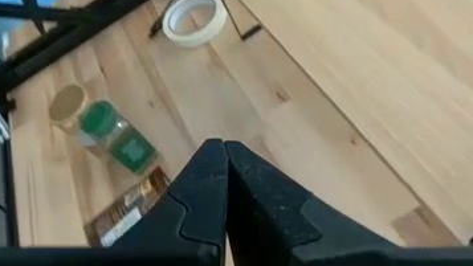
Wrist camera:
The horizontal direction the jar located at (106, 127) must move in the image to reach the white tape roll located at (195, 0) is right.
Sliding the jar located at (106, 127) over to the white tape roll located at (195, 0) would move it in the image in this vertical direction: up.
